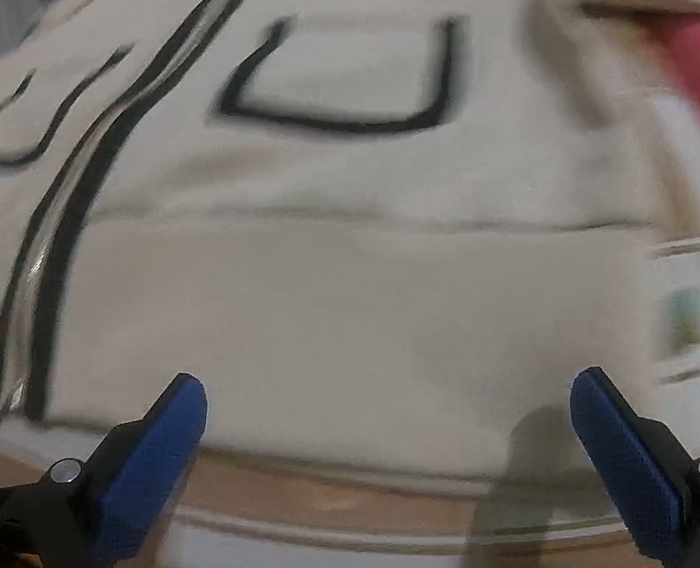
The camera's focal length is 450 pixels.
Where along the depth axis is the spot at (x=620, y=354), counting from the camera? Answer: roughly 116 millimetres
Of the two, the spot at (x=251, y=440) and the zip at (x=38, y=273), which is closest to the camera? Answer: the spot at (x=251, y=440)
Estimate the real-world distance between the zip at (x=38, y=273) and the spot at (x=179, y=126). Answer: roughly 92 millimetres
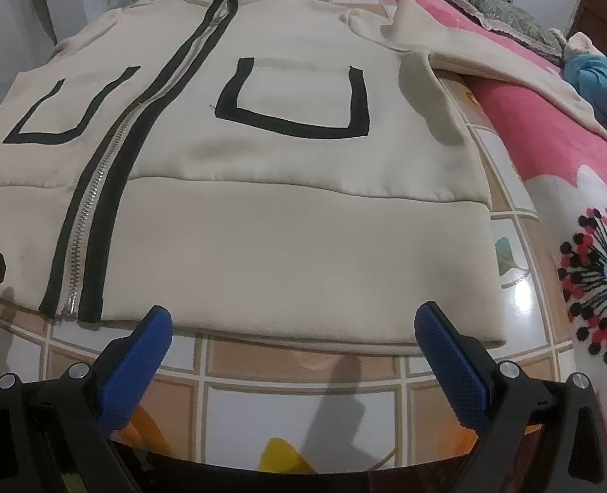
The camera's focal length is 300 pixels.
Where along the depth axis is the bed at (x=512, y=244), counting from the camera? Answer: roughly 163 millimetres
Of the two, the spot at (x=76, y=170) and the spot at (x=234, y=475), which is closest to the camera? Answer: the spot at (x=234, y=475)
Estimate the real-world distance between the spot at (x=215, y=327) and the bed at (x=512, y=244). Answer: roughly 186 millimetres
